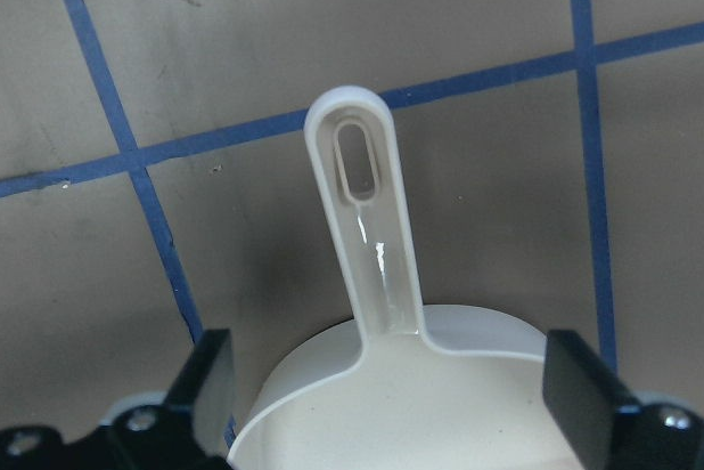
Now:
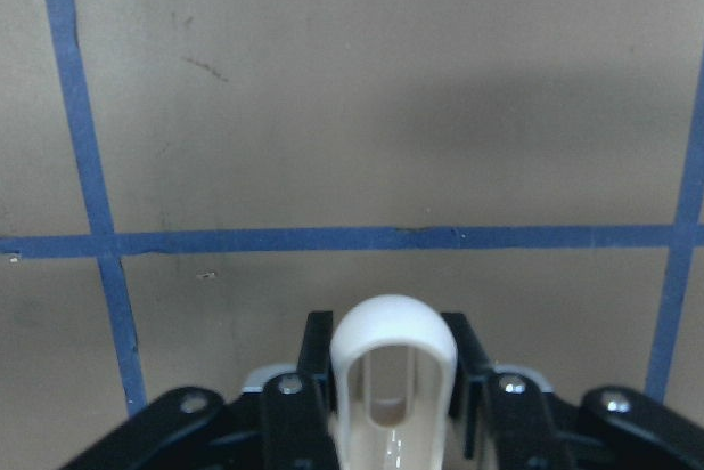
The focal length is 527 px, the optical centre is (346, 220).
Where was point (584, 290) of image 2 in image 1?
[516, 120]
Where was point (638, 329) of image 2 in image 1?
[568, 145]
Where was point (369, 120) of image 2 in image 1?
[316, 14]
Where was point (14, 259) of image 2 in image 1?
[65, 186]
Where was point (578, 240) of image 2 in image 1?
[501, 79]
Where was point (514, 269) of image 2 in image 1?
[456, 114]
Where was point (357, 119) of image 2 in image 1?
[306, 15]
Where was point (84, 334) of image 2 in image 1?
[130, 238]
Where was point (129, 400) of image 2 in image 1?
[175, 289]
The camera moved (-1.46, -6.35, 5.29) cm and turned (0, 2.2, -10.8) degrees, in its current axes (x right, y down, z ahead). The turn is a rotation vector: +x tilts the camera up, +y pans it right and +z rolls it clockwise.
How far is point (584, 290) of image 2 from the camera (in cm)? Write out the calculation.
Match in image 1: (516, 120)
Lens distortion: small
Without the rotation = (516, 120) rotated by (0, -2.2, 10.8) degrees = (509, 153)
Disparity in y = 153 - 290 = -137 px
Pixels from centre = 153 - 220 = -67 px
Depth = (focal length * move down - pixels from centre * move ahead) / disparity = (527 * (-6.35) - (-67) * 5.29) / (-137) = (-3346.45 - (-354.43)) / (-137) = -2992.02 / (-137) = 21.8 cm
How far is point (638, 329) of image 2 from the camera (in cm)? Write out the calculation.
Match in image 1: (568, 145)
Lens distortion: small
Without the rotation = (568, 145) rotated by (0, -2.2, 10.8) degrees = (555, 187)
Disparity in y = 187 - 329 = -142 px
Pixels from centre = 187 - 220 = -33 px
Depth = (focal length * move down - pixels from centre * move ahead) / disparity = (527 * (-6.35) - (-33) * 5.29) / (-142) = (-3346.45 - (-174.57)) / (-142) = -3171.88 / (-142) = 22.3 cm
